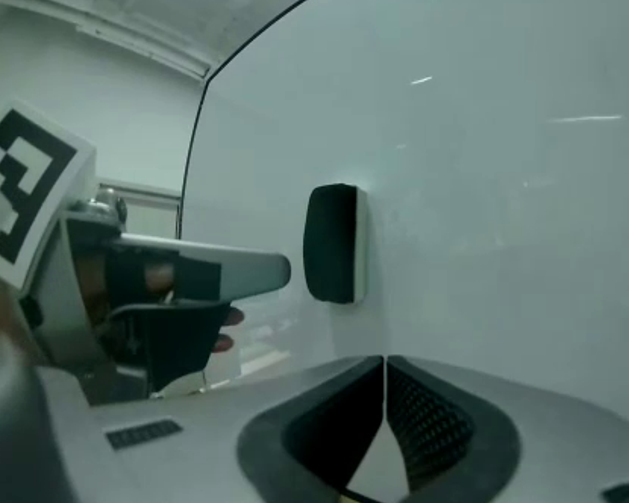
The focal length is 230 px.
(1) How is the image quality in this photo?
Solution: The image is rather dim and soft, with a slight greenish tint.
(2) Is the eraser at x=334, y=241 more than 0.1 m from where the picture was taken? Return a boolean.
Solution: True
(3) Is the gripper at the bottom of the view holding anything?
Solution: No, it doesn't appear to be holding anything.
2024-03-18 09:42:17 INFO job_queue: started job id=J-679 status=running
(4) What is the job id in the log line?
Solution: J-679
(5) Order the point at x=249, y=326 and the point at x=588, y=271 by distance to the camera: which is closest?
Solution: The point at x=588, y=271 is in front.
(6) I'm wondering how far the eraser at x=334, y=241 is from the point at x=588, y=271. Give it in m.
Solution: It comes to 0.209 m.
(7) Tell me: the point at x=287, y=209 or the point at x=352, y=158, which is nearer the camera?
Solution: The point at x=352, y=158 sits closer.
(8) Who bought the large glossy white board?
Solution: The photo can't show who bought it, so I can't tell.
